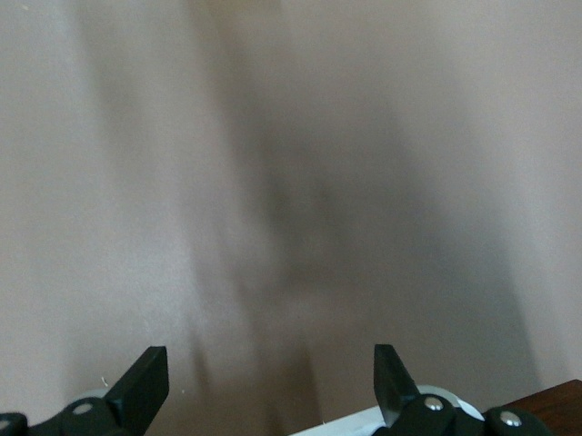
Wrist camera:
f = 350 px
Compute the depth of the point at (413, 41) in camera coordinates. I'd say 29.5 centimeters.
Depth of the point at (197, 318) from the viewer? Depth: 26.2 centimeters.
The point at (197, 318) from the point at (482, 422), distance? I'd say 20.5 centimeters.
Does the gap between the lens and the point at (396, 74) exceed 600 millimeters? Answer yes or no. No.
